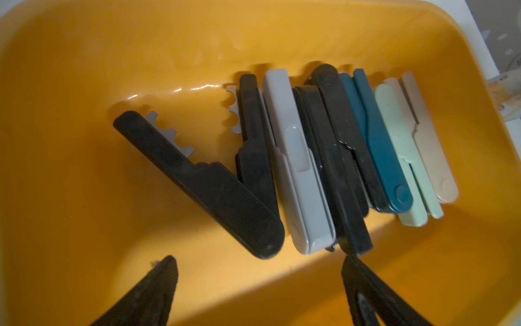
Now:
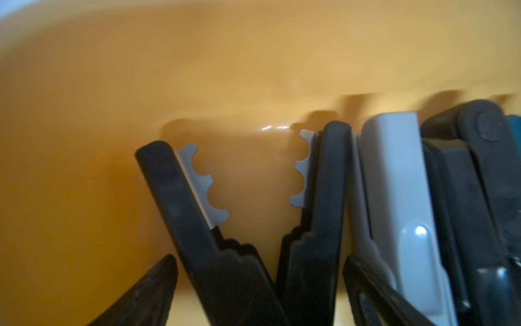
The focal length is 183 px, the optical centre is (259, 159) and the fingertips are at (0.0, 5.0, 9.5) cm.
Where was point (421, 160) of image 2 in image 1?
[291, 94]
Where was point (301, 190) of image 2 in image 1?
[237, 122]
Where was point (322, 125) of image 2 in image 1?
[238, 79]
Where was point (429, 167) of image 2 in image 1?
[298, 98]
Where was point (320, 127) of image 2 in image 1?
[237, 81]
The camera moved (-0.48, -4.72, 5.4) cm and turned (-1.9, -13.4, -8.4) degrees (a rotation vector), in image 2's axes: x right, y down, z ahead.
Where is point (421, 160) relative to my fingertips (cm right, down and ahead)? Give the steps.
Same point in image 1: (291, 94)
Lens distortion: small
Corrected for the turn = (291, 94) rotated by (1.9, 13.4, 8.4) degrees = (349, 91)
Parallax in x = 349 - 421 = -72 px
Pixels from centre = 349 - 259 = 90 px
Depth = (focal length * move right - pixels from centre * move ahead) / parallax = (183 * (-0.48) - 90 * 5.4) / (-72) = (-87.84 - 486) / (-72) = -573.84 / (-72) = 8.0 cm
Right of the camera = (x - centre x) * depth / focal length = (421 - 259) * 8.0 / 183 = 7.1 cm
Down from the camera = (y - centre y) * depth / focal length = (160 - 159) * 8.0 / 183 = 0.0 cm
From the fingertips = (right, down, depth) - fingertips = (7.1, 0.0, 8.0) - (0.0, 5.0, 9.5) = (7.1, -5.0, -1.5) cm
Between the fingers? no
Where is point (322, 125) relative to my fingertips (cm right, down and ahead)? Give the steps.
Same point in image 1: (238, 79)
Lens distortion: small, but non-square pixels can throw off triangulation
Estimated depth ≈ 11.3 cm
Right of the camera ≈ 3.9 cm
Down from the camera ≈ -1.9 cm
From the fingertips = (right, down, depth) - fingertips = (3.9, -1.9, 11.3) - (0.0, 5.0, 9.5) = (3.9, -6.9, 1.8) cm
Between the fingers? no
